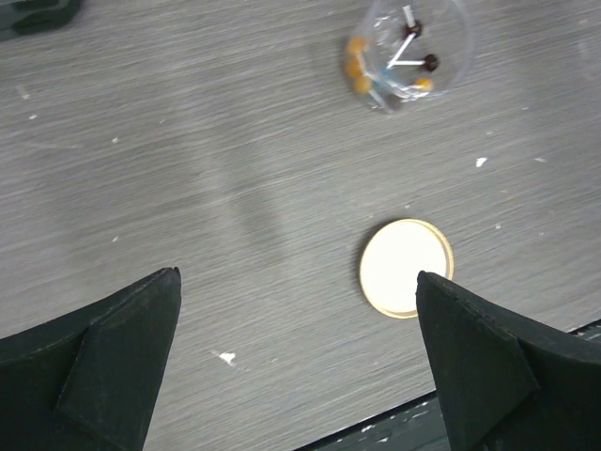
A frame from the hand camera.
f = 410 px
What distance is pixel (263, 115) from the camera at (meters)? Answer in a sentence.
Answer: In camera coordinates, pixel (263, 115) has a depth of 0.322 m.
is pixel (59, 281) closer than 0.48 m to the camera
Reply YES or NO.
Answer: YES
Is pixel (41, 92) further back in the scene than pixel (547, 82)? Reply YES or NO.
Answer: NO
